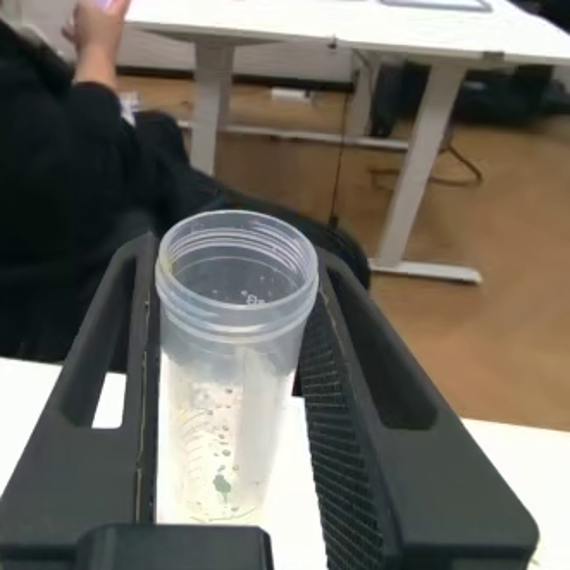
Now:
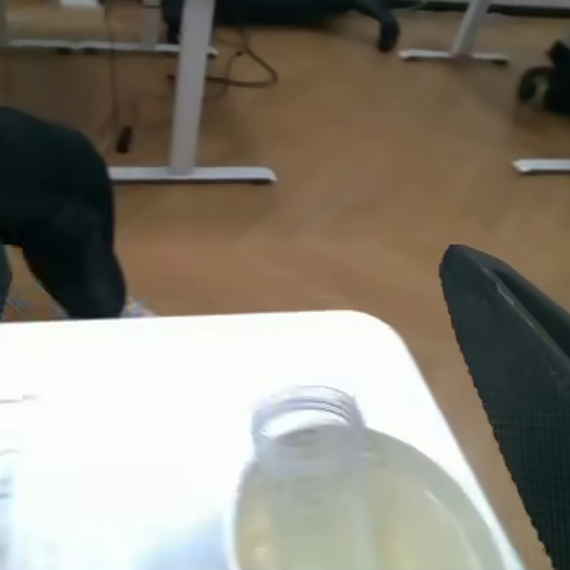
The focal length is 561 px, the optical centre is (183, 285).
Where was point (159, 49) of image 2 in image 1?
[364, 142]
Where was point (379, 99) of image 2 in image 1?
out of view
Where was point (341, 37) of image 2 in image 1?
[551, 140]
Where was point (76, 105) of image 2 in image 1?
[286, 190]
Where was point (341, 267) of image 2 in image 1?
[554, 380]
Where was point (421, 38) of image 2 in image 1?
out of view
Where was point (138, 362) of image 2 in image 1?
[528, 459]
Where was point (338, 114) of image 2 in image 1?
[549, 220]
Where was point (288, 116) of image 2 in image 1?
[494, 218]
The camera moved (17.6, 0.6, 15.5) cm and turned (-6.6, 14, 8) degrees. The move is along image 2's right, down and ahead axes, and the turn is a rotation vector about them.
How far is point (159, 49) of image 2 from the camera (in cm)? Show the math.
In image 1: (364, 142)
Lens distortion: small
With the camera's turn undone = (364, 142) rotated by (6.6, -14, -8) degrees = (200, 64)
Parallax in x = 200 − 159 = 41 px
Pixels from centre = 200 − 183 = 17 px
Depth = (focal length × move right − pixels from centre × move ahead) ÷ parallax = (561 × 17.6 − 17 × 15.5) ÷ 41 = (9873.6 − 263.5) ÷ 41 = 9610.1 ÷ 41 = 234.4 cm
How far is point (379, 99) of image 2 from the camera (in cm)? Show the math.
In image 1: out of view, so can't triangulate
Estimated depth ≈ 218.6 cm
